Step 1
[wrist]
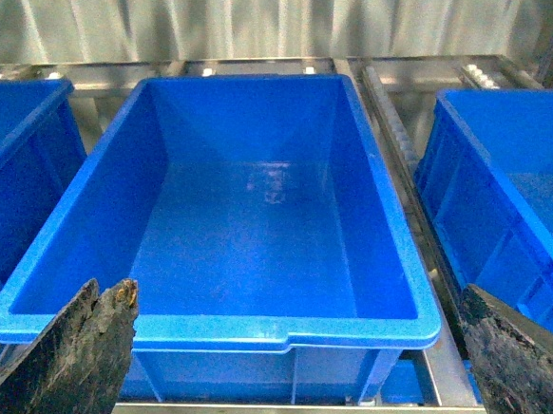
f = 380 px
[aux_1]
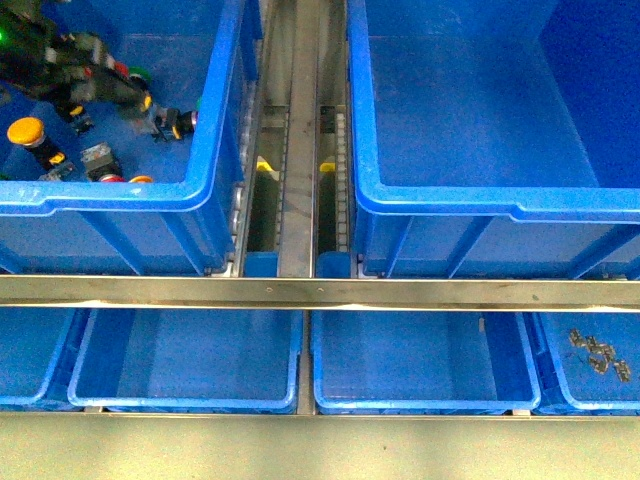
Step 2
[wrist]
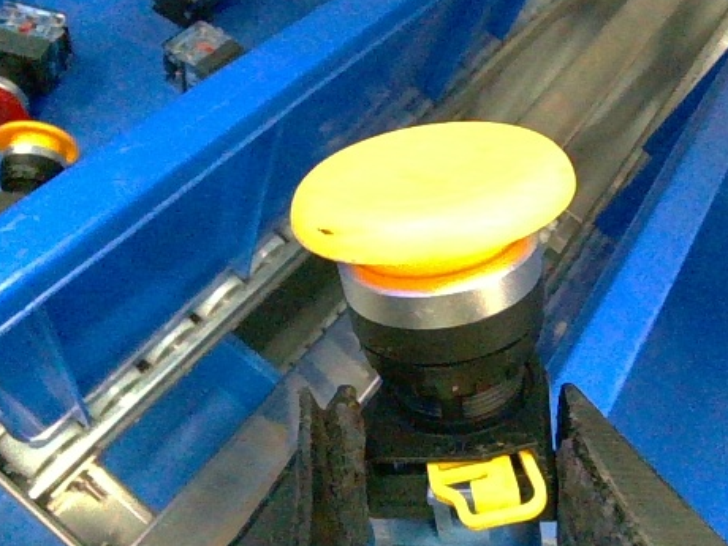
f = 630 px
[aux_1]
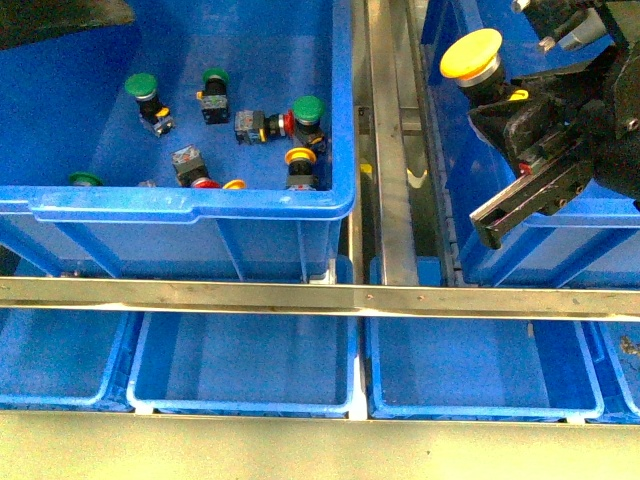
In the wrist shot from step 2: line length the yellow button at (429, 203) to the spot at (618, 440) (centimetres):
3.9
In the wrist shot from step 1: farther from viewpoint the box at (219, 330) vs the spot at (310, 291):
spot at (310, 291)
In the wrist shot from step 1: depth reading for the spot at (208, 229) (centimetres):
61.3
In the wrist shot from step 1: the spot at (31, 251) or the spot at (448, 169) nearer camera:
spot at (31, 251)
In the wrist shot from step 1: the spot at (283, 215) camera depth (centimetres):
64.3
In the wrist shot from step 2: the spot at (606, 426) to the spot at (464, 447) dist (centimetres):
2.0
